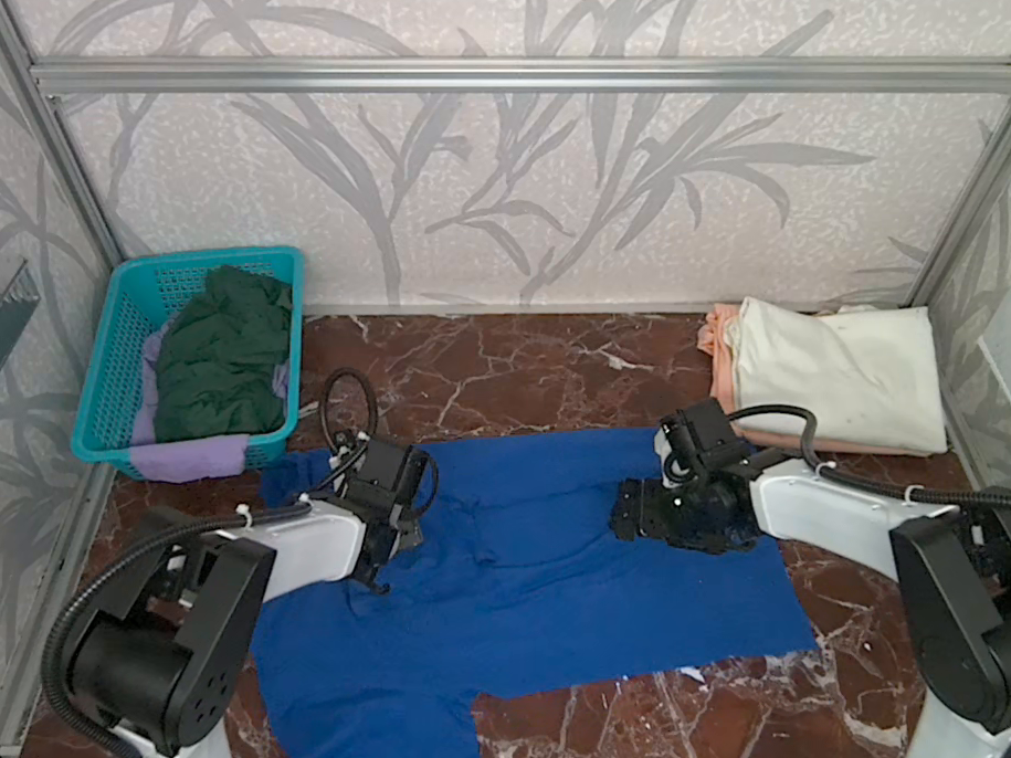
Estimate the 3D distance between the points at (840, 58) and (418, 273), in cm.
63.2
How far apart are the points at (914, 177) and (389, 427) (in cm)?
79.8
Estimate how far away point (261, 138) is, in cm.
106.0
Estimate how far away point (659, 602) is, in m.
0.939
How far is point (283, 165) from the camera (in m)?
1.087
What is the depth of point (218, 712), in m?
0.518
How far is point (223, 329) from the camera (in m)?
1.122
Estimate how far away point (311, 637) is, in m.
0.896
